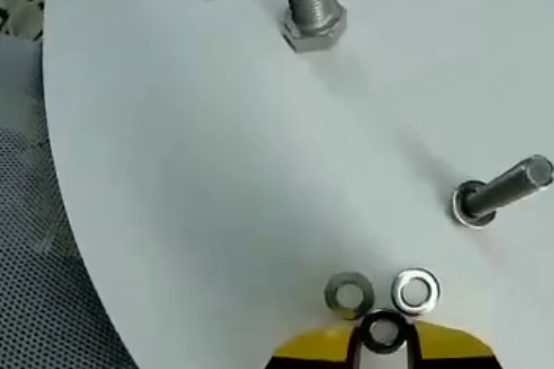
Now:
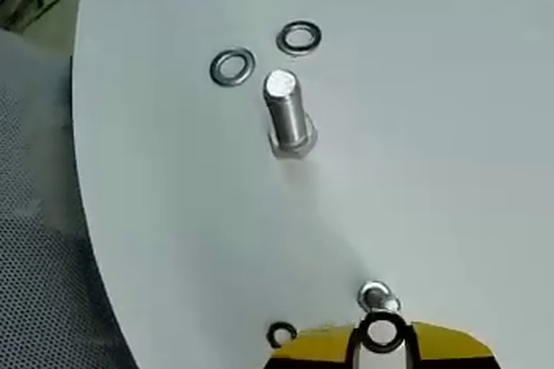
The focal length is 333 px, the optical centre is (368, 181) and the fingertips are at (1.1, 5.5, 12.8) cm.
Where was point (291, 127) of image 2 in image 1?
out of view
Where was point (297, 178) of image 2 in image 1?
[325, 75]
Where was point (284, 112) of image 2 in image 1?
out of view
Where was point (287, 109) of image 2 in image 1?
out of view
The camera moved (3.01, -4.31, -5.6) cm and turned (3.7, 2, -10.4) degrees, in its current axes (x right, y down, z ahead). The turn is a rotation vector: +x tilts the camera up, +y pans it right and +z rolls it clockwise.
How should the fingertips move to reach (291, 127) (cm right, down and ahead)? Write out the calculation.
Same point in image 1: out of view, so can't triangulate
Depth ≈ 18.5 cm
Right of the camera ≈ -4.4 cm
Down from the camera ≈ -3.1 cm
From the fingertips = (right, down, depth) − fingertips = (-4.4, -3.1, 18.5) − (1.1, 5.5, 12.8) = (-5.5, -8.6, 5.7) cm
Between the fingers? no
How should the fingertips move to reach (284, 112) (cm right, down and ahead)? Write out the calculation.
Same point in image 1: out of view, so can't triangulate
Depth ≈ 16.6 cm
Right of the camera ≈ -4.4 cm
Down from the camera ≈ -3.6 cm
From the fingertips = (right, down, depth) − fingertips = (-4.4, -3.6, 16.6) − (1.1, 5.5, 12.8) = (-5.5, -9.1, 3.8) cm
Between the fingers? no
